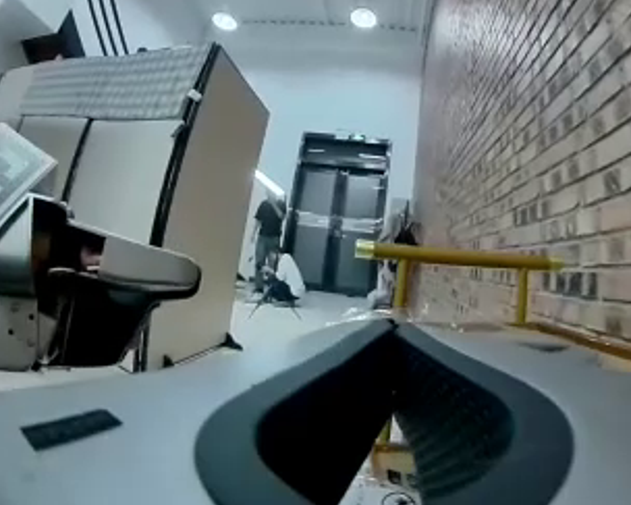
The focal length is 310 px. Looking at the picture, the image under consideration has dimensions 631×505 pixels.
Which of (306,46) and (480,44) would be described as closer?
(480,44)

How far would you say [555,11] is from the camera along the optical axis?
1.557 feet

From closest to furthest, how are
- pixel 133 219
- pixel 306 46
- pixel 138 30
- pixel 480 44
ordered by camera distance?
pixel 480 44
pixel 133 219
pixel 138 30
pixel 306 46

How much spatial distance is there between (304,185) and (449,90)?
4295 mm

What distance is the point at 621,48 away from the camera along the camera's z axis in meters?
0.29

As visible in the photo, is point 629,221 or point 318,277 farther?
point 318,277

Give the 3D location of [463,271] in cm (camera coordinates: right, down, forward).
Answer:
(69.8, 11.5, 141.4)

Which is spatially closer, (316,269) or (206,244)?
(206,244)

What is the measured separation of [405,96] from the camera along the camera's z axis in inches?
217.92

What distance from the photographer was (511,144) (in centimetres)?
83.6

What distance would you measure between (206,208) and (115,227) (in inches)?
19.95

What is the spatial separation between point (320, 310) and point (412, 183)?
2921 mm

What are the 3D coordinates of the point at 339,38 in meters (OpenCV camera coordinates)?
(0.327, -4.644, 5.862)

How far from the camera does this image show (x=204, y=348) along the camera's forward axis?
2.06 meters

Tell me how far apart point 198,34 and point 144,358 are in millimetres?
7108

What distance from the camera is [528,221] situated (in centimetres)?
72.5

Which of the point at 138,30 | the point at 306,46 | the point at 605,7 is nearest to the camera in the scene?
the point at 605,7

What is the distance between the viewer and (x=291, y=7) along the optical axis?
210.68 inches

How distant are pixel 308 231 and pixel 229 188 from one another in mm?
4153

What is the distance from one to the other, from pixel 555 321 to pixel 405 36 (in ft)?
22.98

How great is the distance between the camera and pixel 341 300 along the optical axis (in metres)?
5.39

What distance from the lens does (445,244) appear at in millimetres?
1931

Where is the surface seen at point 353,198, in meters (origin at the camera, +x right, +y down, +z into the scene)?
(0.715, -1.018, 5.948)
